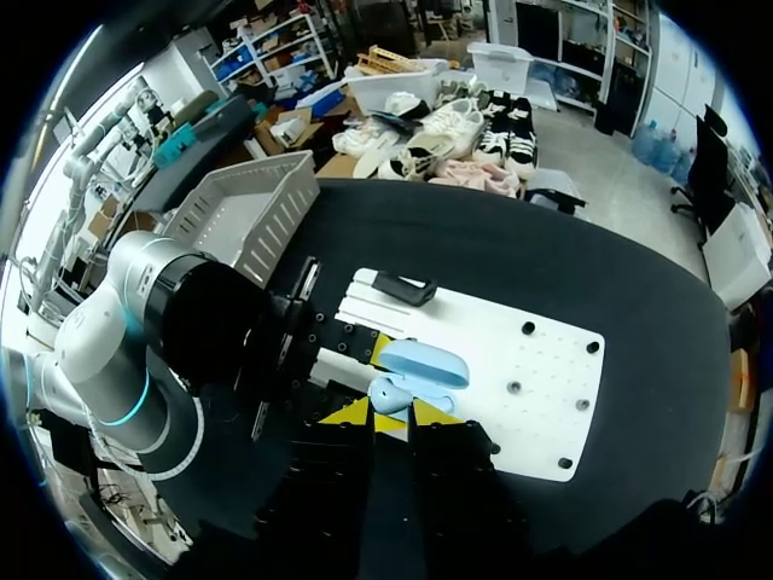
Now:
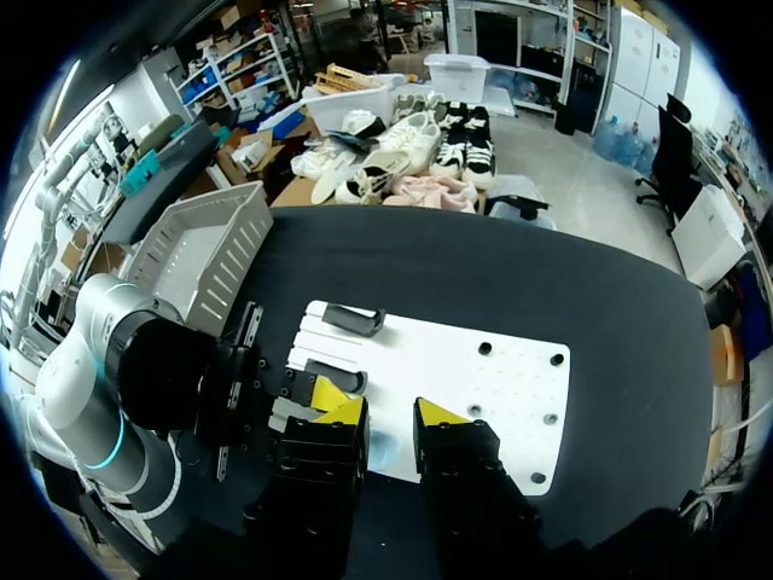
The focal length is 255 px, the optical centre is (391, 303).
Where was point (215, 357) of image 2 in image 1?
[270, 308]
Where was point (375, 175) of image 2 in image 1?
[419, 156]
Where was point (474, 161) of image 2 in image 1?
[516, 151]
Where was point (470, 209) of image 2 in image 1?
[513, 197]
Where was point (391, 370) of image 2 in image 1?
[439, 340]
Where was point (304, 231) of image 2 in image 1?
[351, 202]
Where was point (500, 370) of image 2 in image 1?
[540, 351]
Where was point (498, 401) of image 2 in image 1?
[536, 381]
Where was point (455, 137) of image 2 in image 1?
[499, 125]
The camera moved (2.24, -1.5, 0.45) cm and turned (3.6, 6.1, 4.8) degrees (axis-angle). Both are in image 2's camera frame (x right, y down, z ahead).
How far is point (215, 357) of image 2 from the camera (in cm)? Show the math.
Match in image 1: (270, 308)
Lens distortion: too large to triangulate
Depth by eye: about 13.9 cm
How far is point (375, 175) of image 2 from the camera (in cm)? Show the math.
Match in image 1: (419, 156)
Lens distortion: too large to triangulate
Depth by eye: about 63.8 cm
